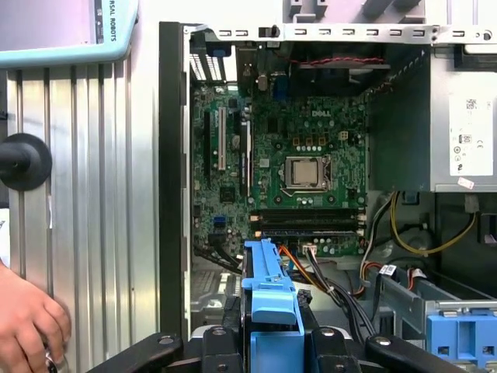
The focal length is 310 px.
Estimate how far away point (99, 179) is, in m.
0.446
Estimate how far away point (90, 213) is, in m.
0.448
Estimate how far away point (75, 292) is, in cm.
44.9
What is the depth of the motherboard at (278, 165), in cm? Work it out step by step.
Physical size: about 19.9 cm
Edges: (277, 242), (280, 99)
Size in the image = sqrt((280 - 277)^2 + (242 - 99)^2) = 143 px
Distance = focal length * physical size / size in the image = 310 * 19.9 / 143 = 43.1 cm
